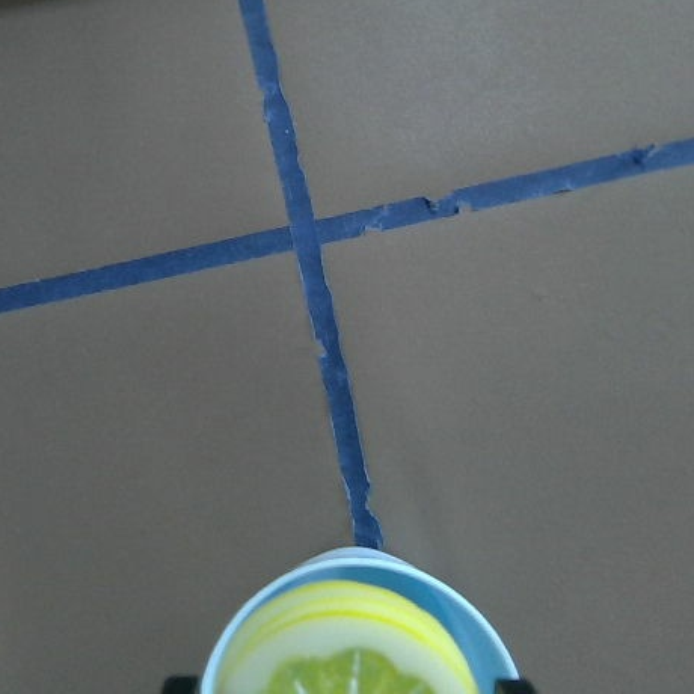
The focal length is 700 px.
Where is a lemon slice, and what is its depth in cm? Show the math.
Position in the image: (313, 629)
Endpoints: (234, 637), (451, 637)
Size in the image = 451 - 234 = 217 px
Physical size ≈ 4.7 cm
Depth = focal length * physical size / size in the image = 700 * 4.7 / 217 = 15.2 cm
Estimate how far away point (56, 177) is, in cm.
27.9
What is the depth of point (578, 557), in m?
0.245
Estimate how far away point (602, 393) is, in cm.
25.2
